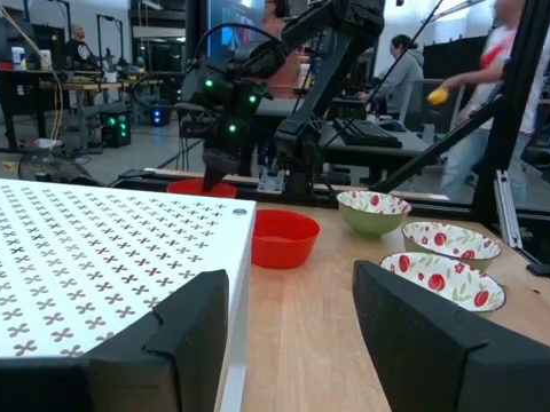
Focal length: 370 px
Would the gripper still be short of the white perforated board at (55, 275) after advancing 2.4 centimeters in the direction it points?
yes
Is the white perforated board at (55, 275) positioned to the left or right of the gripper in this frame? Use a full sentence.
In this image, the white perforated board at (55, 275) sits on the gripper's left.
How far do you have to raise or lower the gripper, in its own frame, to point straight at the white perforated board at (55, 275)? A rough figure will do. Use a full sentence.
The up/down offset of the white perforated board at (55, 275) from the tool axis, in the gripper's frame, is 3 centimeters down.
